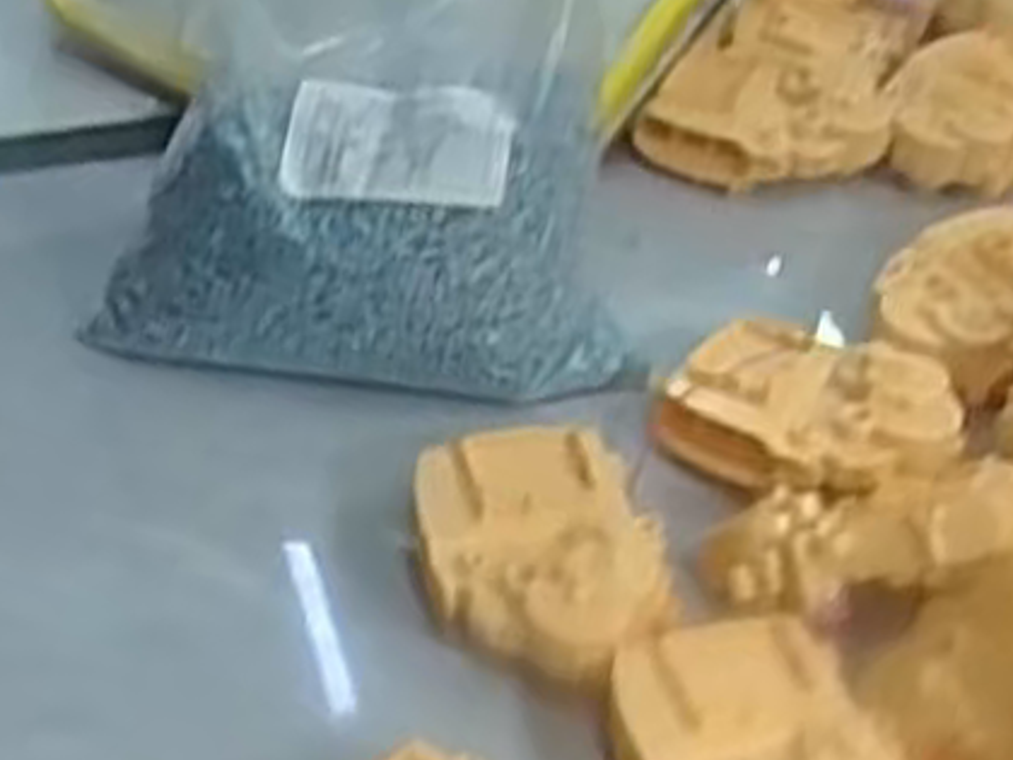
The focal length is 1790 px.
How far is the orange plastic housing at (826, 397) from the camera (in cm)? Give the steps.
Opposite edges: (651, 407), (963, 407)
Actual size: about 10.8 cm
Size in pixels = 963 - 651 = 312 px
Distance from the camera = focal length * actual size / size in pixels = 1790 * 10.8 / 312 = 62.0 cm
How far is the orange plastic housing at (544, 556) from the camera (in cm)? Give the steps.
Opposite edges: (415, 556), (668, 556)
Actual size: about 8.1 cm
Size in pixels = 668 - 415 = 253 px
Distance from the camera = focal length * actual size / size in pixels = 1790 * 8.1 / 253 = 57.3 cm
